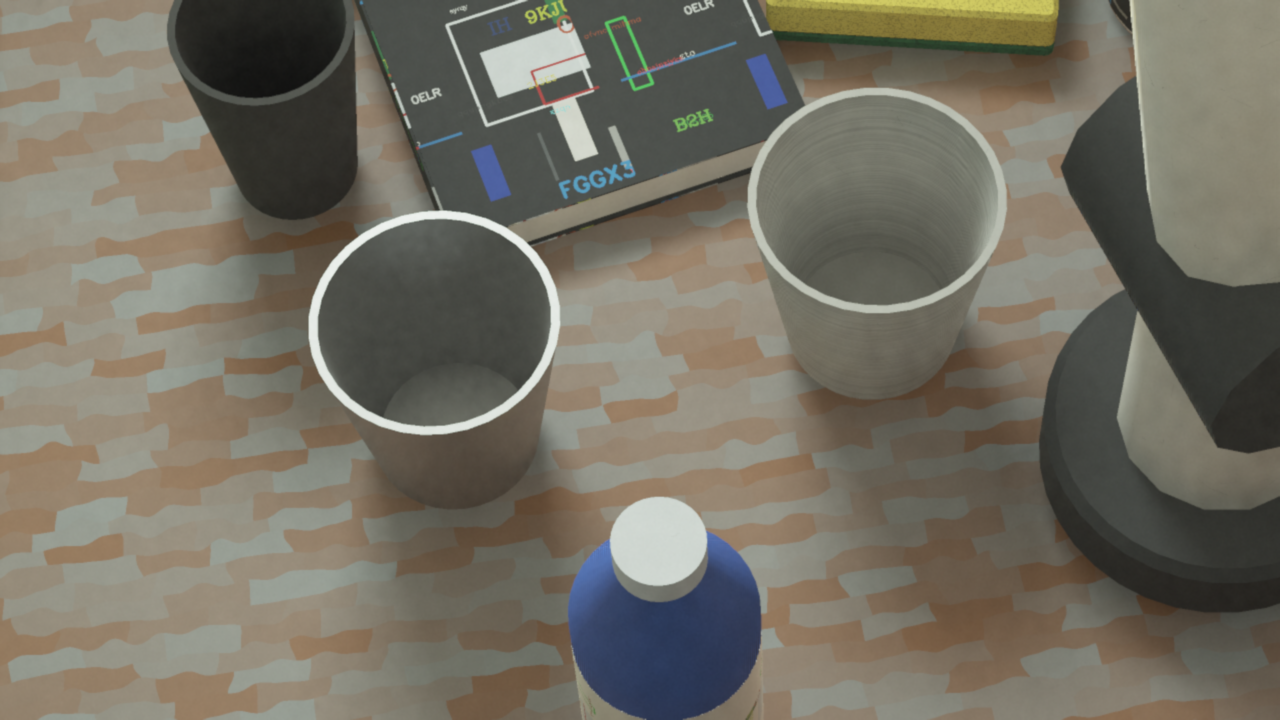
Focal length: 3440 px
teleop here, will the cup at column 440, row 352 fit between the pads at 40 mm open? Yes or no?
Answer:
No.
